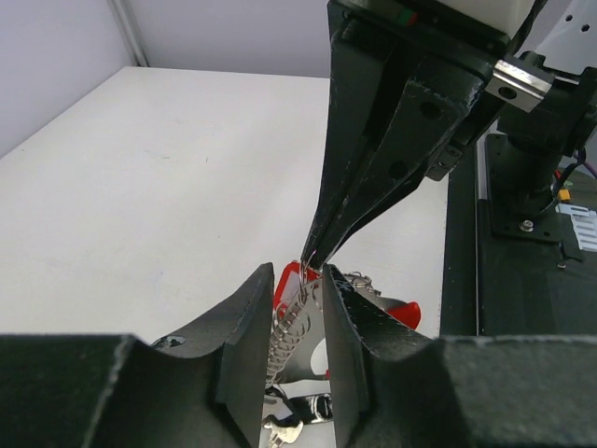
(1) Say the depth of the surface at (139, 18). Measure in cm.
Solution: Close to 78.2 centimeters.
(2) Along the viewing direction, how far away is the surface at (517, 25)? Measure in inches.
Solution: Looks like 4.4 inches.
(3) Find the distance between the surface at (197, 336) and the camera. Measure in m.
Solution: The depth is 0.077 meters.
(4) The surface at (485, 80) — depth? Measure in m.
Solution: It's about 0.112 meters away.
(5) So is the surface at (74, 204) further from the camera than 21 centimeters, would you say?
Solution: Yes.
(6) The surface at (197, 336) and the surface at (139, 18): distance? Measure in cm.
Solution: It's about 91.3 centimeters.
